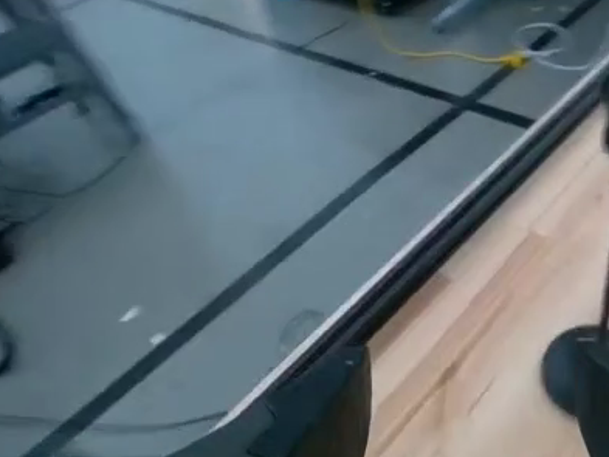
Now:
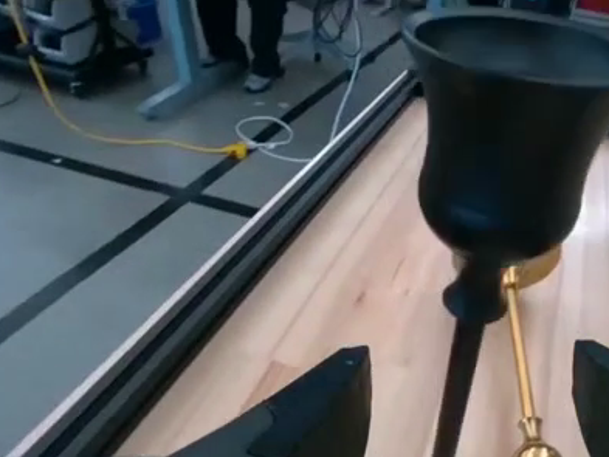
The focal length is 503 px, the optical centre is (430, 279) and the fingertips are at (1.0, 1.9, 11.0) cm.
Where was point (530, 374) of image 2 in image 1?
out of view
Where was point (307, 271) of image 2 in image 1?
[562, 174]
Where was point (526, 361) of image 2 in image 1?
out of view
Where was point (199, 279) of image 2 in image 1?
[477, 186]
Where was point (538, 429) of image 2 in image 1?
out of view
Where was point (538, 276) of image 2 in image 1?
out of view
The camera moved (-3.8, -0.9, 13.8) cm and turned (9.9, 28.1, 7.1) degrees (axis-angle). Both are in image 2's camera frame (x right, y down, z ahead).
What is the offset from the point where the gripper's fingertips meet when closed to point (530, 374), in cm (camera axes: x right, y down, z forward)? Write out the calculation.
In image 1: out of view, so can't triangulate
Depth ≈ 28.8 cm
Right of the camera = (x − centre x) × depth ÷ focal length = (530 − 430) × 28.8 ÷ 503 = 5.7 cm
Down from the camera = (y − centre y) × depth ÷ focal length = (374 − 279) × 28.8 ÷ 503 = 5.4 cm
Offset = (right, down, depth) − fingertips = (5.7, 5.4, 28.8) − (1.0, 1.9, 11.0) = (4.7, 3.5, 17.8) cm
Between the fingers? no
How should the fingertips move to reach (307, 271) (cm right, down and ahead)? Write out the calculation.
In image 1: (562, 174)
Lens distortion: small
With the camera's turn undone = (562, 174) rotated by (-9.9, -28.1, -7.1) degrees = (302, 264)
Shift in y = 264 − 271 = -7 px, too small to triangulate
Depth ≈ 33.3 cm
Right of the camera = (x − centre x) × depth ÷ focal length = (307 − 430) × 33.3 ÷ 503 = -8.1 cm
Down from the camera = (y − centre y) × depth ÷ focal length = (271 − 279) × 33.3 ÷ 503 = -0.5 cm
Offset = (right, down, depth) − fingertips = (-8.1, -0.5, 33.3) − (1.0, 1.9, 11.0) = (-9.1, -2.4, 22.3) cm
Between the fingers? no
